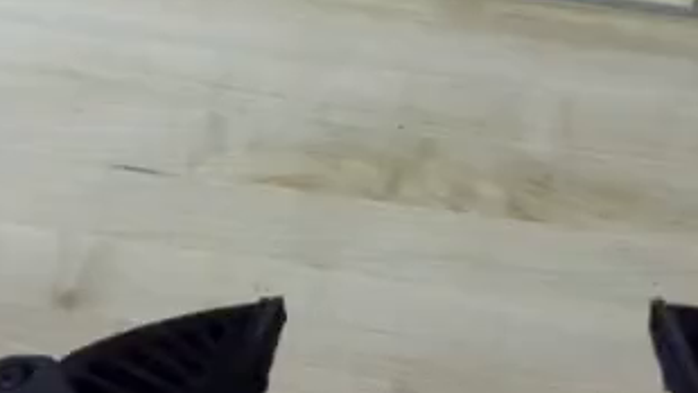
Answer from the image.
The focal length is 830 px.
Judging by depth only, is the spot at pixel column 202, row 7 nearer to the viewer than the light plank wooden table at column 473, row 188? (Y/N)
N.
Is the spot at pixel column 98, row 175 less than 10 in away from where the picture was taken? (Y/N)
N.
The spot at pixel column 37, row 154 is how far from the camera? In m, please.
Approximately 0.514 m.
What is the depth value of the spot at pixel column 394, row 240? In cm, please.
Approximately 45.9 cm.
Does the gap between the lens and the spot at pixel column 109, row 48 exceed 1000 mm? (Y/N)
N.
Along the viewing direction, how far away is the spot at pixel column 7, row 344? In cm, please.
Approximately 45.7 cm.
